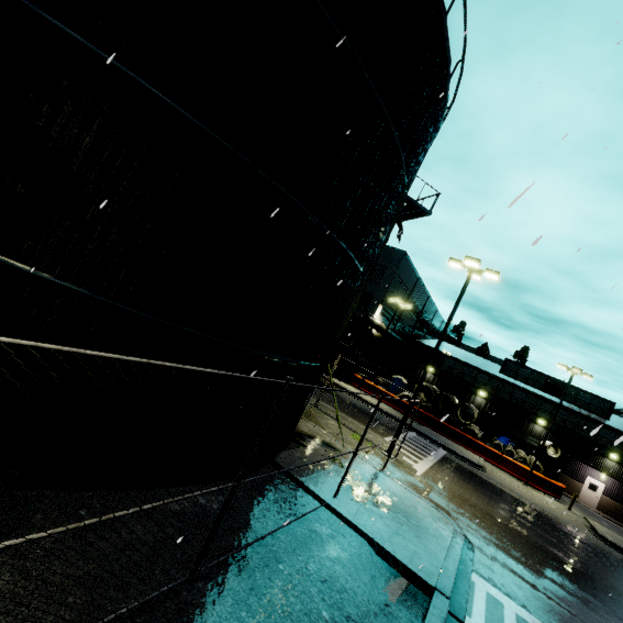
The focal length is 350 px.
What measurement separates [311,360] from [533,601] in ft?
29.4

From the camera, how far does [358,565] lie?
748 centimetres

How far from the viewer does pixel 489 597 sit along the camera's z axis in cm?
881

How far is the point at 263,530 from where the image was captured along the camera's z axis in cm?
705

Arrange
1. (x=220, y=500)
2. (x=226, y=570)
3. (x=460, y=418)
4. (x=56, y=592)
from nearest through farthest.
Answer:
(x=56, y=592)
(x=226, y=570)
(x=220, y=500)
(x=460, y=418)

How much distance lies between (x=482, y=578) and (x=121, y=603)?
9398mm

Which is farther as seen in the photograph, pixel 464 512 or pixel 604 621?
pixel 464 512

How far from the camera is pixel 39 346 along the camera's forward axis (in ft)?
8.07

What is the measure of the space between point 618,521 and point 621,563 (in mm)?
19427

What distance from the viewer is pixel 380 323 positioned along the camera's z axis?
116 ft

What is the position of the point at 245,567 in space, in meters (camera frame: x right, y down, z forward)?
(-1.05, 4.15, 5.91)

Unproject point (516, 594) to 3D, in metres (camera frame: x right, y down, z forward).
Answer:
(5.61, 7.69, 9.58)

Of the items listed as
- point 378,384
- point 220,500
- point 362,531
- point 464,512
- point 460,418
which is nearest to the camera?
point 220,500

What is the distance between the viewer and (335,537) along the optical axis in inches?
313

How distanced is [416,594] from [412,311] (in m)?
41.6

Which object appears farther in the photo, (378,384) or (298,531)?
(378,384)

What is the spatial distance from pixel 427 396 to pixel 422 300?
13.9 metres

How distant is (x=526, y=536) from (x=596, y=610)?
4077 millimetres

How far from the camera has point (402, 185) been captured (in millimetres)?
10440

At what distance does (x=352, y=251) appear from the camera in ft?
29.9

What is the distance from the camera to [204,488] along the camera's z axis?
7.49m

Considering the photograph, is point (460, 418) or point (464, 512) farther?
point (460, 418)

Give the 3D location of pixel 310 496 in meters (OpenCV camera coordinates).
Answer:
(0.00, 4.77, 9.29)
